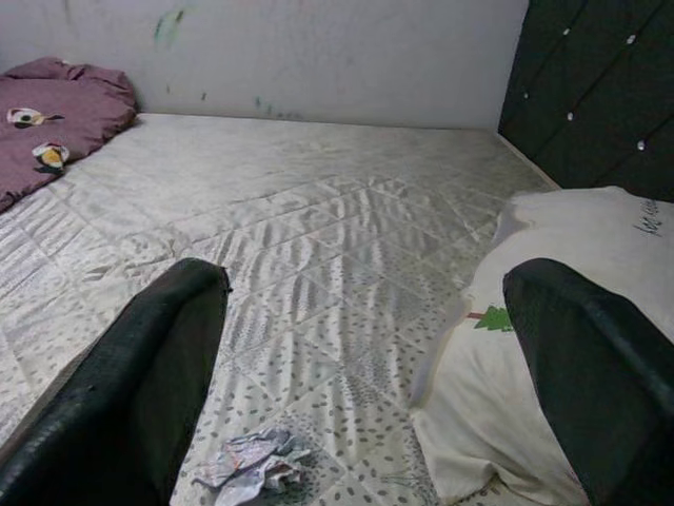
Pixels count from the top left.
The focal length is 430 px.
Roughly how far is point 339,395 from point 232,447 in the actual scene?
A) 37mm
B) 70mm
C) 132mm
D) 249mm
C
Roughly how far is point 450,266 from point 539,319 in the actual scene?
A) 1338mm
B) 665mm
B
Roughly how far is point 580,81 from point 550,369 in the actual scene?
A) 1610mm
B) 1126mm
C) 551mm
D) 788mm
B
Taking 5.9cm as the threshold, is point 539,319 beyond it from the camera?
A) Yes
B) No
A
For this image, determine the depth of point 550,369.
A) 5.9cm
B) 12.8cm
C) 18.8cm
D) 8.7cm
D
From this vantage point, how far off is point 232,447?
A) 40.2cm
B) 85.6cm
A
